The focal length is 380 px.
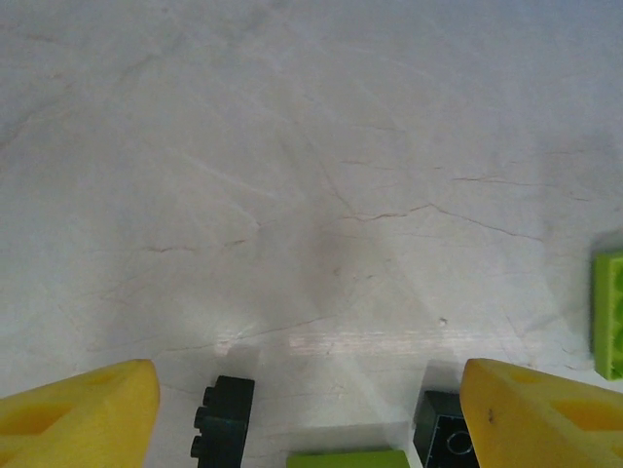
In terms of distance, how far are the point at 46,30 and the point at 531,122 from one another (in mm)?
221

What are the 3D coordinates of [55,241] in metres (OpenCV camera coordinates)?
(-0.121, 0.003, 0.183)

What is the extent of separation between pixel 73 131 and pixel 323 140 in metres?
0.114

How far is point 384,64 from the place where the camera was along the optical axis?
0.170 meters

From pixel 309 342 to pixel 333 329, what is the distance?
14mm

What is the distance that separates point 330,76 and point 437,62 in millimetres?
48

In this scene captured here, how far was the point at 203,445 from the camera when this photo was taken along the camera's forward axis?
0.559 feet

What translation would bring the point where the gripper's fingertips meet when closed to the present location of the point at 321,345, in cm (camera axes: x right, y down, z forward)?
(0.7, 2.1, 10.3)

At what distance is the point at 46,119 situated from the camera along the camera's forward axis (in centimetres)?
17.1

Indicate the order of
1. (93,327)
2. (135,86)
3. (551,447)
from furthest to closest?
(93,327), (135,86), (551,447)

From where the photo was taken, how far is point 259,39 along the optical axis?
0.166 meters

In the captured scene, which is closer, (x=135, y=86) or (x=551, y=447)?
(x=551, y=447)

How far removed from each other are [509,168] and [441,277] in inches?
2.40

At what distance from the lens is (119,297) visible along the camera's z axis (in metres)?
0.189

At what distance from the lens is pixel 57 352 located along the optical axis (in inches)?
7.64

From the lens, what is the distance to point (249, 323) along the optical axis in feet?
0.632

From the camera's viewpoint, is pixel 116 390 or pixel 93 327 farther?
pixel 93 327

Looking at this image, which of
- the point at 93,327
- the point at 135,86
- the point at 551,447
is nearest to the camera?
the point at 551,447

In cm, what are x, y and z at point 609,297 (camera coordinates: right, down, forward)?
(14.5, 3.0, 18.0)

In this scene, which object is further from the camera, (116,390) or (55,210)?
(55,210)

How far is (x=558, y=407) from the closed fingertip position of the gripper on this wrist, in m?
0.051

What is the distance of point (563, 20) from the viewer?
0.167 metres

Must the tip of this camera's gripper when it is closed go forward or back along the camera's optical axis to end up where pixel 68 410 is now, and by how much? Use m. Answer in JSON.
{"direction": "back", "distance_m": 0.026}

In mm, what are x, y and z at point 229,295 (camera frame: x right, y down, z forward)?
(-38, 30, 190)

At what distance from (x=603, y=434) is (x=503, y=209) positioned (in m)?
0.139

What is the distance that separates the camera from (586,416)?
0.232 ft

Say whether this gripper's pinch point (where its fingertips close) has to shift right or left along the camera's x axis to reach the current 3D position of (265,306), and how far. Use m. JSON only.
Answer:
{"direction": "left", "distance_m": 0.021}
